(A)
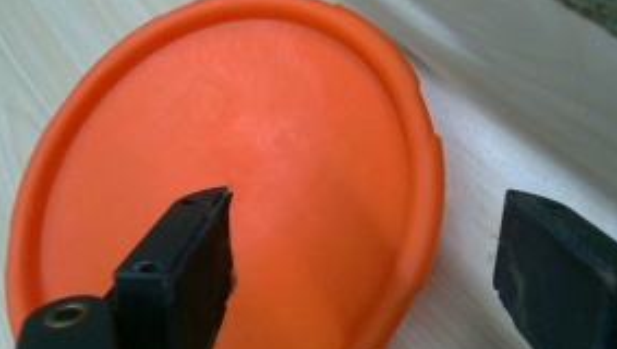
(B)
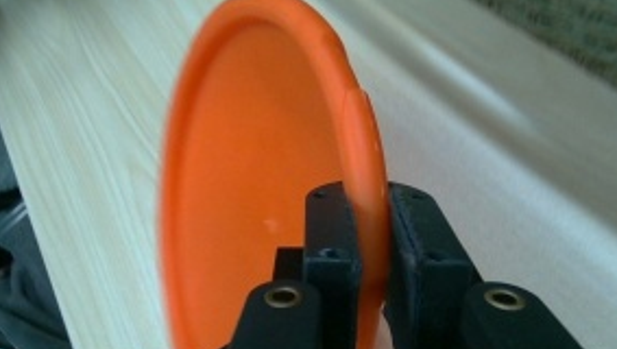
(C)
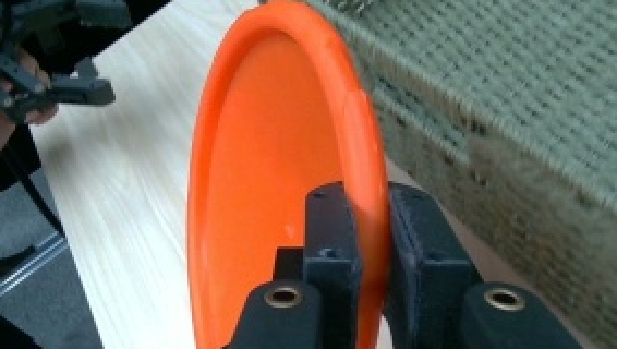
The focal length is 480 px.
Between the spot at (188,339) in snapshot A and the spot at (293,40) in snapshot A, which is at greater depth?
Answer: The spot at (293,40) in snapshot A
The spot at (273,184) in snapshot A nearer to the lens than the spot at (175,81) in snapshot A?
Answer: Yes
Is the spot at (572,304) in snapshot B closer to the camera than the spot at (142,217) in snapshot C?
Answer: Yes
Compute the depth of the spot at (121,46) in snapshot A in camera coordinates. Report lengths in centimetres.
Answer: About 18.0 centimetres
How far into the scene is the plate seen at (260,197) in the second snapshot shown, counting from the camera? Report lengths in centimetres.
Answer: About 20.1 centimetres
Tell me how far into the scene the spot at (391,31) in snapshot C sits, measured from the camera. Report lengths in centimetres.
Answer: About 40.6 centimetres
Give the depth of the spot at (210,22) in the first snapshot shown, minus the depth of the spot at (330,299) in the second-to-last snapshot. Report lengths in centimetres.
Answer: 9.9 centimetres
